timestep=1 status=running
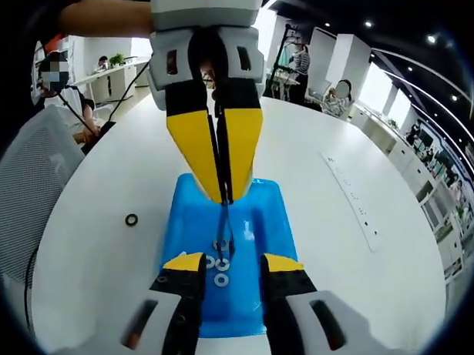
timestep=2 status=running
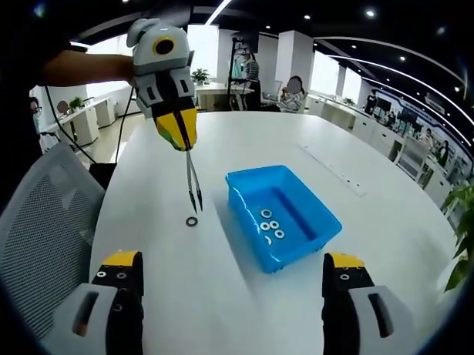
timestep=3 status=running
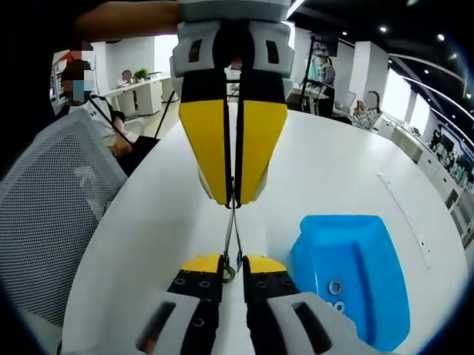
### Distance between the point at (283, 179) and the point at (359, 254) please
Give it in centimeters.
17.4 cm

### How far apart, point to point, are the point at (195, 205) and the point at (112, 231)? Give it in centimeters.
12.4 cm

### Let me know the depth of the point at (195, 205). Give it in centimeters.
21.1 cm

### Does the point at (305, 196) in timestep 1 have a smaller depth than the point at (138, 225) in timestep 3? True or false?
false

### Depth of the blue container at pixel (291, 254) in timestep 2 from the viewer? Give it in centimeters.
15.5 cm

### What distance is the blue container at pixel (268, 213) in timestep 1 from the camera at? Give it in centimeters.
20.2 cm

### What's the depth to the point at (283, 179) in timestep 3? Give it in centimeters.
26.8 cm

